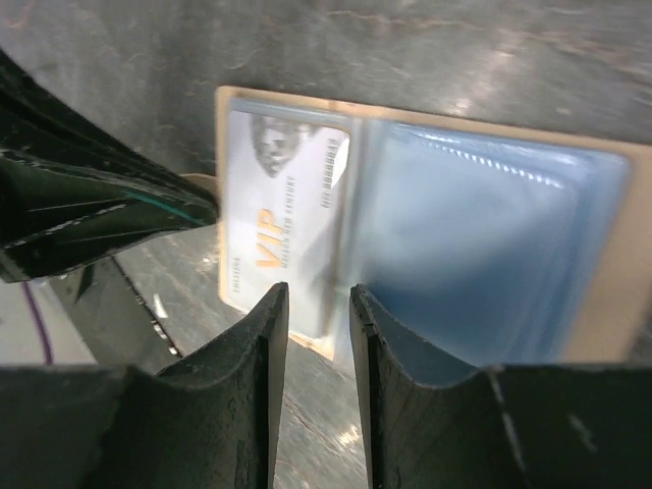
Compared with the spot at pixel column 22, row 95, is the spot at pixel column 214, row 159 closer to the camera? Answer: nope
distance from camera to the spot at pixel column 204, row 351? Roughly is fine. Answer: 3 in
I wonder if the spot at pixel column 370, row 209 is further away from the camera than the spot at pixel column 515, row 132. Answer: yep
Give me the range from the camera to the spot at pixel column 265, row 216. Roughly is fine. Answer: 7 in
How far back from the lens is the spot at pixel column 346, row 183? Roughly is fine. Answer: 6 in
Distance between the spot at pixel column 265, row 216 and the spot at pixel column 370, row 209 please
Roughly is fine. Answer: 2 in
